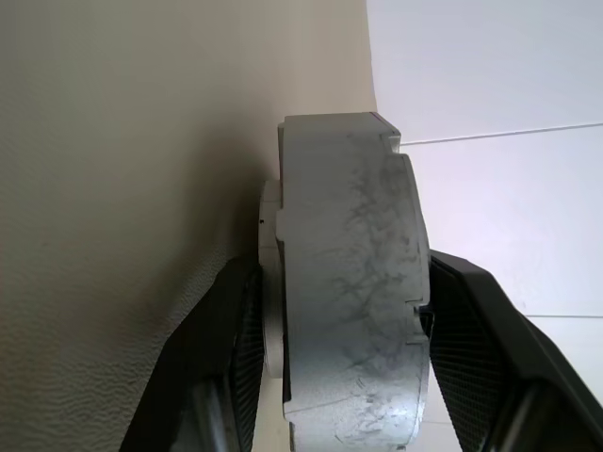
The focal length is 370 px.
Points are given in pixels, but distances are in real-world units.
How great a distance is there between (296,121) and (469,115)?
52.3cm

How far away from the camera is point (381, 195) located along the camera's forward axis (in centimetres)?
8.0

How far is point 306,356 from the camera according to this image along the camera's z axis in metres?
0.07

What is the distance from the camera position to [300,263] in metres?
0.07

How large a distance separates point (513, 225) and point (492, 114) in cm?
21.2

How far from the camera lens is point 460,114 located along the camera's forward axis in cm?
54.2

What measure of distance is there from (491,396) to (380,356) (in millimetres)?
20

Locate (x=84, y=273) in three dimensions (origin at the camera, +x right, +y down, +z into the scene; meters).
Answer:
(-0.041, 0.008, 0.069)

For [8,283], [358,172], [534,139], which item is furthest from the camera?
[534,139]

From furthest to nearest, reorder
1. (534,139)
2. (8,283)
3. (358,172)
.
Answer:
1. (534,139)
2. (358,172)
3. (8,283)

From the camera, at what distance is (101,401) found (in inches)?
2.77

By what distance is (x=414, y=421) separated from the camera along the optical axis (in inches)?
3.08

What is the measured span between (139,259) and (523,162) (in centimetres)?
61.9

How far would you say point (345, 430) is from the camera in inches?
3.01

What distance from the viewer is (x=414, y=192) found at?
81 millimetres

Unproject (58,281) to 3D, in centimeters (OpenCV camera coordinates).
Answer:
(-4.3, 0.9, 6.5)

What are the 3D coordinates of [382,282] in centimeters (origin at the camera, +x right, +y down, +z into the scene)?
(1.6, 1.1, 7.3)

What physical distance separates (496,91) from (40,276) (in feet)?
1.90

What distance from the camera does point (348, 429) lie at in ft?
0.25

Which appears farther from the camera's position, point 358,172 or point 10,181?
point 358,172

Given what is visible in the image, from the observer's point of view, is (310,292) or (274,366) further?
(274,366)

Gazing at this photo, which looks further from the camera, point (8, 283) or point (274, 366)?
point (274, 366)

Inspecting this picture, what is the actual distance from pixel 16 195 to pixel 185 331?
36 mm
